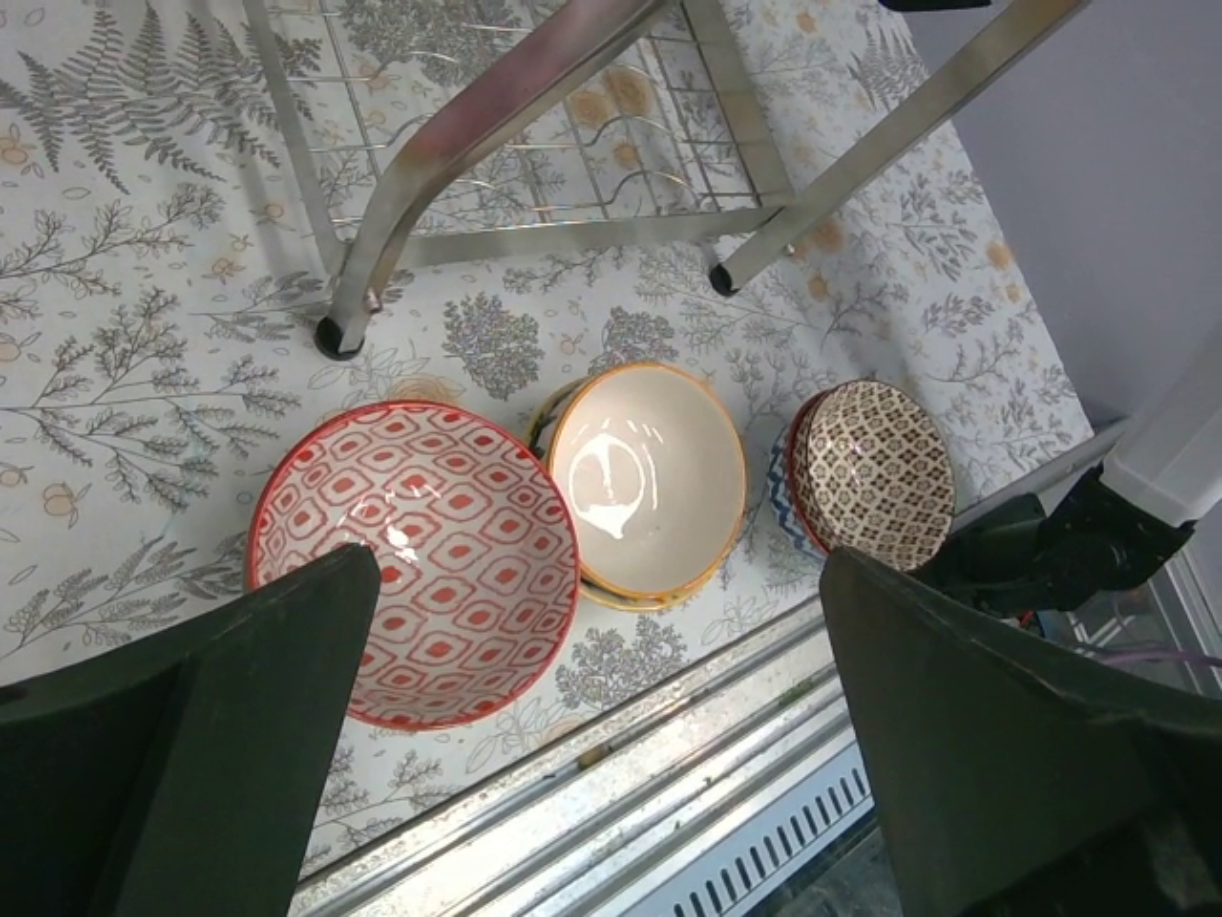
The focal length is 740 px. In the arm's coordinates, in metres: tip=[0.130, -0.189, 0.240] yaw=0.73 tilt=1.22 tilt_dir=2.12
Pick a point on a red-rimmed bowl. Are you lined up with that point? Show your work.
Red-rimmed bowl: at (464, 520)
Where the gripper would land if lowered straight down: (403, 628)
Offset right in the picture ≈ 0.021 m
Offset up in the picture ≈ 0.046 m
Picture right, in the arm's axes = (cos(yaw), sin(yaw)) = (cos(0.73), sin(0.73)) = (0.745, 0.667)
Picture up, in the arm's axes = (-sin(yaw), cos(yaw)) = (-0.667, 0.745)
Move = offset right · picture right + offset up · picture up = 0.021 · (0.745, 0.667) + 0.046 · (-0.667, 0.745) = (-0.015, 0.048) m
Target = tip + move = (0.130, -0.189) + (-0.015, 0.048) = (0.115, -0.141) m
Distance to move = √((-0.015)² + 0.048²) = 0.050 m
Lined up (within 0.02 m)? 0.050 ≥ 0.02, so no
